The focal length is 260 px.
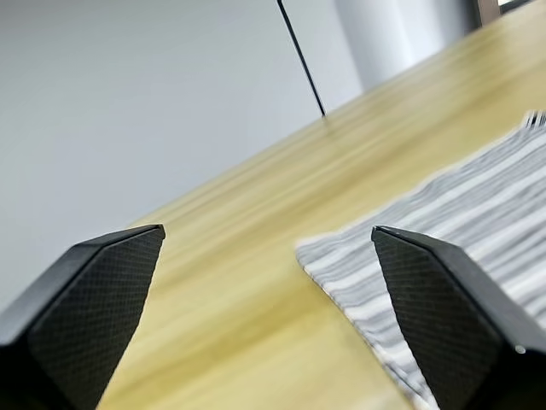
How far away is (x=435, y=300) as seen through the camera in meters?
0.060

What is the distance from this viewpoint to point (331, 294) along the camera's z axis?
0.707ft

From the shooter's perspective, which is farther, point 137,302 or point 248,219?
point 248,219

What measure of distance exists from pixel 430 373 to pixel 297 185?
427mm

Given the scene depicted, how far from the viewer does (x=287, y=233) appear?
1.115 feet

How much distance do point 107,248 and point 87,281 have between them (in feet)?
0.033

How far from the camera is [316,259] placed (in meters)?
0.265

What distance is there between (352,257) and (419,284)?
0.588ft

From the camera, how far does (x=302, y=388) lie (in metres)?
0.162

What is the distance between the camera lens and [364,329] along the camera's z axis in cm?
17.4

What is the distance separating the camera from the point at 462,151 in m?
0.309

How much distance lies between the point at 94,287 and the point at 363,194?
319mm

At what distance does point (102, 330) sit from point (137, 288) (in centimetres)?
1.8

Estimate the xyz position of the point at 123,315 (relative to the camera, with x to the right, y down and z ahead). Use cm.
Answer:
(-4.3, 2.7, 7.3)

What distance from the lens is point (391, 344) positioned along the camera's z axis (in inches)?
6.17

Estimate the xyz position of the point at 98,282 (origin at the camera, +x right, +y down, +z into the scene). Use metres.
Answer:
(-0.043, 0.015, 0.064)

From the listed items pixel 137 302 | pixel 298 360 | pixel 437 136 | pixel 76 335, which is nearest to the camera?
pixel 76 335

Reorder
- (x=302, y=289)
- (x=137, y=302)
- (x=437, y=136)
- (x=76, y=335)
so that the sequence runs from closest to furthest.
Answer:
1. (x=76, y=335)
2. (x=137, y=302)
3. (x=302, y=289)
4. (x=437, y=136)

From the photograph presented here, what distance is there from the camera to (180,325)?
0.280 metres

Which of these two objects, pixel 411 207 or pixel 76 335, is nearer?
pixel 76 335

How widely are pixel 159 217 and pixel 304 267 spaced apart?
2.176 ft

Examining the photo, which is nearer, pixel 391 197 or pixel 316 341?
pixel 316 341

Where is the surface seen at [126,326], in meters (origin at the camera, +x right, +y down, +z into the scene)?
(-0.043, 0.031, 0.075)
